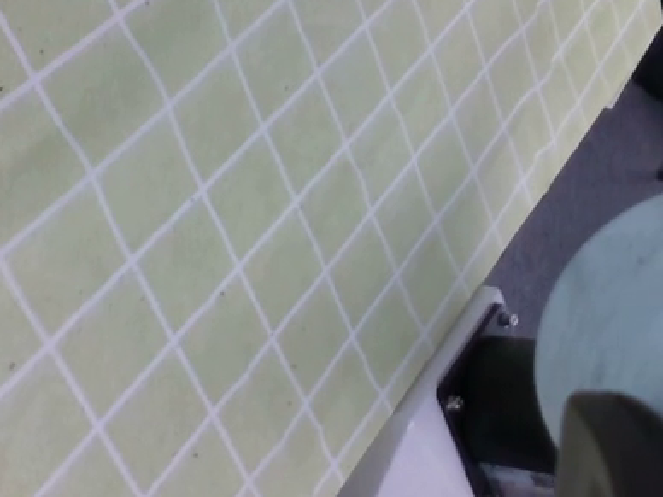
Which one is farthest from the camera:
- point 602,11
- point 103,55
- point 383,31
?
point 602,11

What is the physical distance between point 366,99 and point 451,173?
0.323ft

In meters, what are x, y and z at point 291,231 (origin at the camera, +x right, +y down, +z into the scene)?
(-0.019, -0.008, 0.496)

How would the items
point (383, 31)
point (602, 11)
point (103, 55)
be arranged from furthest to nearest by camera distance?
point (602, 11) → point (383, 31) → point (103, 55)

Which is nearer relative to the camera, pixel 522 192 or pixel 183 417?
pixel 183 417

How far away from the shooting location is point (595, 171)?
2.496 meters

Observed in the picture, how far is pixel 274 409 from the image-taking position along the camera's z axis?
1.590 feet

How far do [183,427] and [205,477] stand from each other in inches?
1.04

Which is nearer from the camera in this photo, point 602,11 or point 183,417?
point 183,417

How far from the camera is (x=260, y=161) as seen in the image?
48.0 centimetres

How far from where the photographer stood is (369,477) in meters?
0.565

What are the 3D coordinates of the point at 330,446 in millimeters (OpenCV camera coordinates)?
(-1, 98, 520)

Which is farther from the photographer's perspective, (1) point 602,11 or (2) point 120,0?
(1) point 602,11

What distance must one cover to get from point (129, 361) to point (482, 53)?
1.161 feet

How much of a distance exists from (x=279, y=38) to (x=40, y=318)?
0.631 ft

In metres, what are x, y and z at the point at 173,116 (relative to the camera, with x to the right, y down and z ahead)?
(-0.067, -0.056, 0.437)

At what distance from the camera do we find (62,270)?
386mm

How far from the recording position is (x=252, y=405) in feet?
1.545

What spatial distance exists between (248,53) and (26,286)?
0.542ft

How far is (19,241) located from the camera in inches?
14.57

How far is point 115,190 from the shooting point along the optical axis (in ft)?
1.342

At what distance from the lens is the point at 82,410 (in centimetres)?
39.0

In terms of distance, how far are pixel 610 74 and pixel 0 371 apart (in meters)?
0.623
